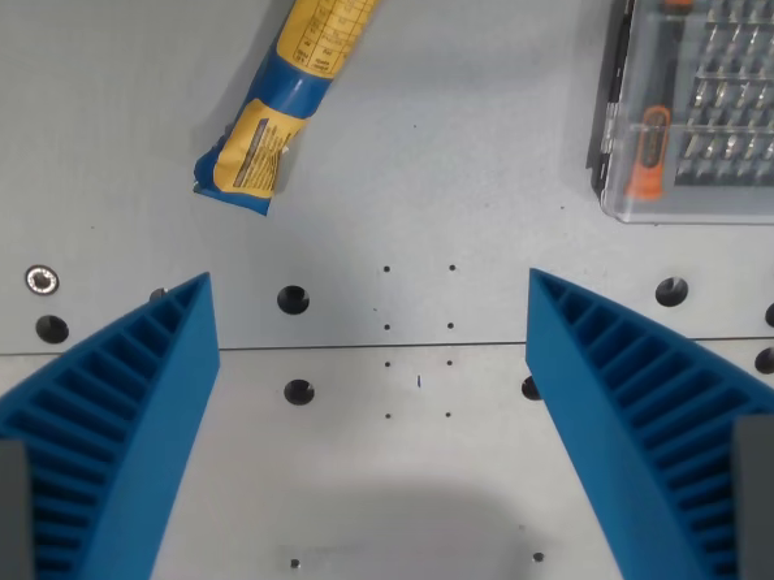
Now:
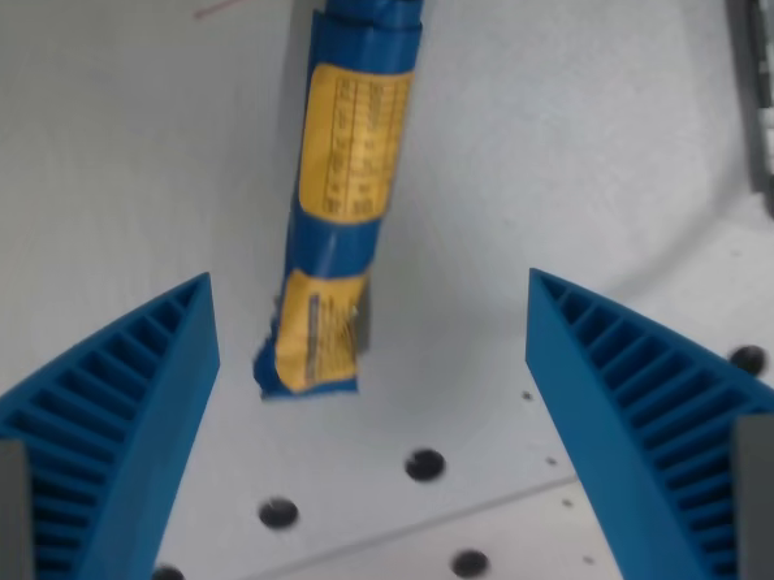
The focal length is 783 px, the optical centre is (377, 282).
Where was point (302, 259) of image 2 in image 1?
[263, 92]
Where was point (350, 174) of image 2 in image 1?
[321, 37]
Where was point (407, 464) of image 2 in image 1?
[280, 297]
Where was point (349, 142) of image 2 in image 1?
[328, 13]
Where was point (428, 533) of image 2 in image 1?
[277, 357]
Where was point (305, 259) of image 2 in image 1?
[265, 92]
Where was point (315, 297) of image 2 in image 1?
[264, 120]
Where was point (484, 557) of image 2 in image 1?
[312, 390]
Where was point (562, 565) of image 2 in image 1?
[369, 414]
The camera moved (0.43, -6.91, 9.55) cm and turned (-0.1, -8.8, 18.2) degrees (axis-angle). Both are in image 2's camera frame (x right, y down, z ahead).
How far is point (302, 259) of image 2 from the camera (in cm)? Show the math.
In image 1: (263, 92)
Lens distortion: small
Without the rotation = (263, 92) rotated by (0.1, 8.8, -18.2) degrees = (329, 119)
Shift in y = 119 - 259 = -140 px
Pixels from centre = 119 - 282 = -163 px
Depth = (focal length * move down - pixels from centre * move ahead) / shift = (783 * (-6.91) - (-163) * 9.55) / (-140) = (-5410.53 - (-1556.65)) / (-140) = -3853.88 / (-140) = 27.5 cm
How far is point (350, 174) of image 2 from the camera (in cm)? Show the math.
In image 1: (321, 37)
Lens distortion: small
Without the rotation = (321, 37) rotated by (0.1, 8.8, -18.2) degrees = (366, 48)
Shift in y = 48 - 174 = -126 px
Pixels from centre = 48 - 282 = -234 px
Depth = (focal length * move down - pixels from centre * move ahead) / shift = (783 * (-6.91) - (-234) * 9.55) / (-126) = (-5410.53 - (-2234.7)) / (-126) = -3175.83 / (-126) = 25.2 cm
